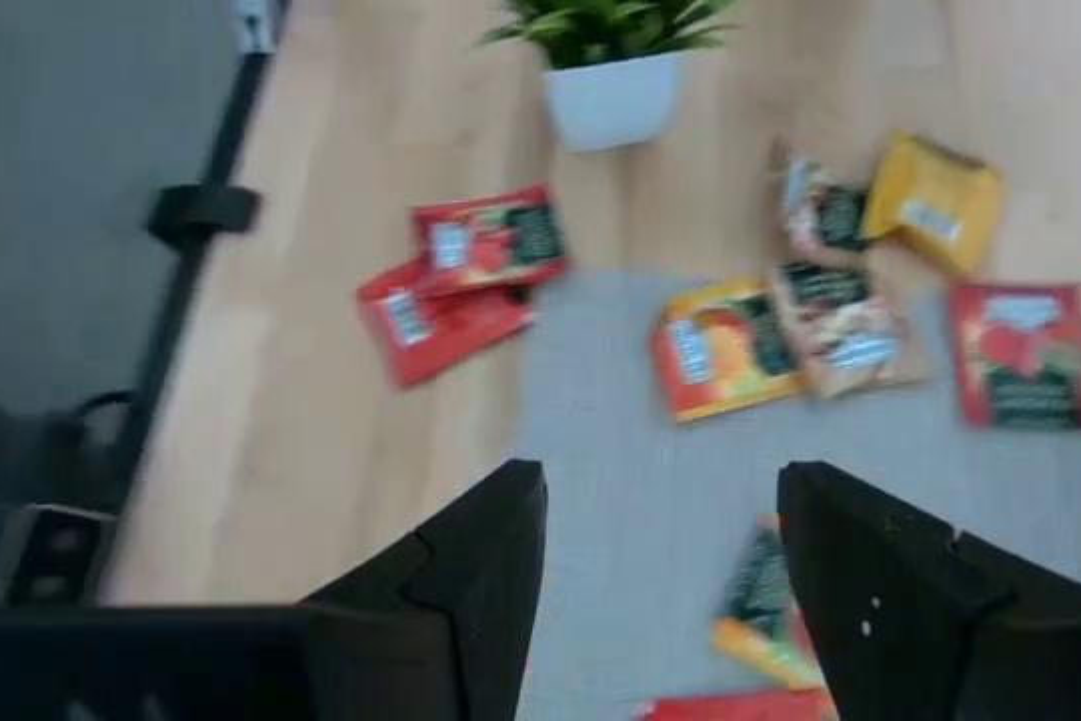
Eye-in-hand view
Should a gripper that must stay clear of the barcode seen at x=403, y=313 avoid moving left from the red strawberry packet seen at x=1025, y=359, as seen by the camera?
yes
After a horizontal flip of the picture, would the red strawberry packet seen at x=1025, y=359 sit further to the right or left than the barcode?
left
